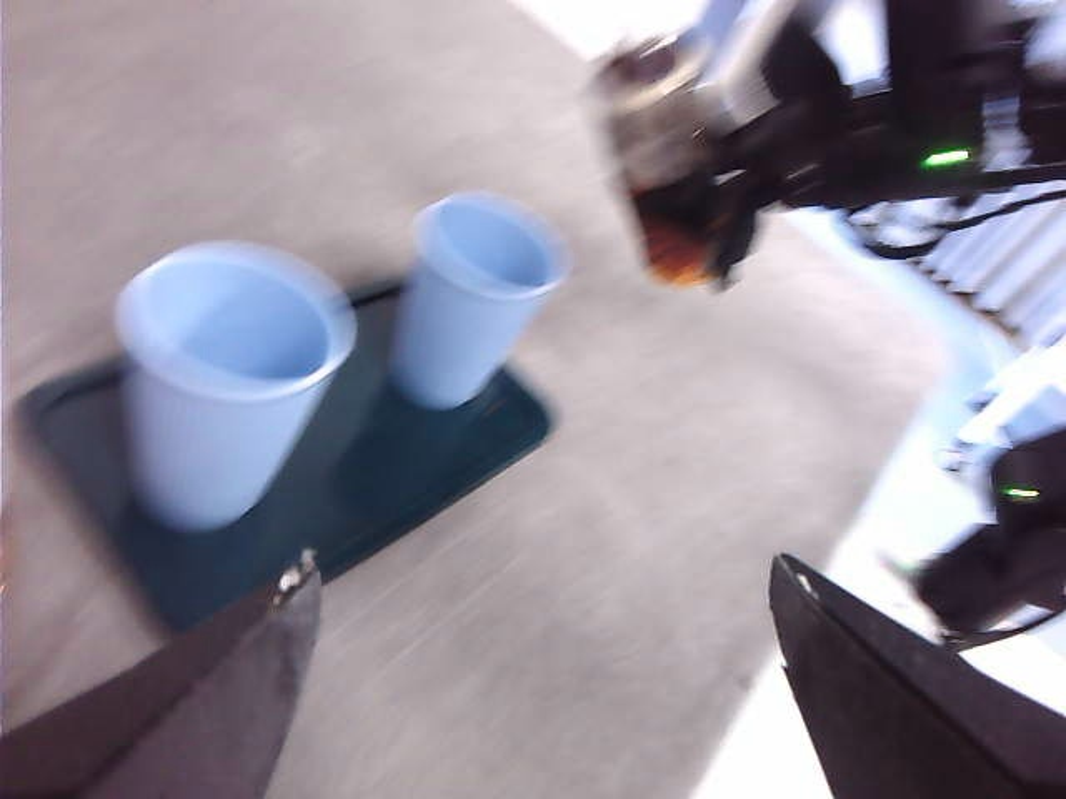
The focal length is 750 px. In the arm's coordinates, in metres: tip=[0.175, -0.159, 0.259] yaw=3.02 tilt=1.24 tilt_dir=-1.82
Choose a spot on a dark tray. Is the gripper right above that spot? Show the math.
Dark tray: at (483, 441)
Spot straight below the gripper: below the image
Error right in the image ≈ 0.040 m
Error up in the image ≈ 0.279 m
Image right, in the arm's axes = (cos(yaw), sin(yaw)) = (cos(3.02), sin(3.02)) = (-0.993, 0.121)
Image up, in the arm's axes = (-sin(yaw), cos(yaw)) = (-0.121, -0.993)
Move = error right * image right + error up * image up = 0.040 * (-0.993, 0.121) + 0.279 * (-0.121, -0.993) = (-0.073, -0.272) m
New position = tip + move = (0.175, -0.159) + (-0.073, -0.272) = (0.102, -0.431) m
Length of the move = sqrt((-0.073)^2 + (-0.272)^2) = 0.282 m
Lined up (within 0.02 m)? 0.282 >= 0.02, so no
